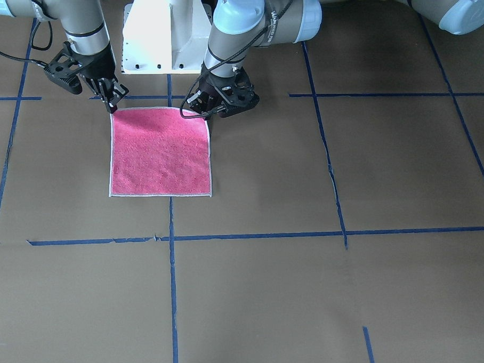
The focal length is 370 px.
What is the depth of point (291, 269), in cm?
81.7
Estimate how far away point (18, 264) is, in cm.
79.7
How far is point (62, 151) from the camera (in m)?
0.916
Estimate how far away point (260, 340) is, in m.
0.752
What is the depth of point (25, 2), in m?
0.614
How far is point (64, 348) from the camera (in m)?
0.732
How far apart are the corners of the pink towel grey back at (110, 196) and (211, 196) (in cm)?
24.0
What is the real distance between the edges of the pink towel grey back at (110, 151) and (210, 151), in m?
0.249
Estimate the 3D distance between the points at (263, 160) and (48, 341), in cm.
62.9
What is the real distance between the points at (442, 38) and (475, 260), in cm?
70.3
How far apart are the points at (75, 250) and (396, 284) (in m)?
0.712
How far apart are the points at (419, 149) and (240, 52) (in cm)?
60.9
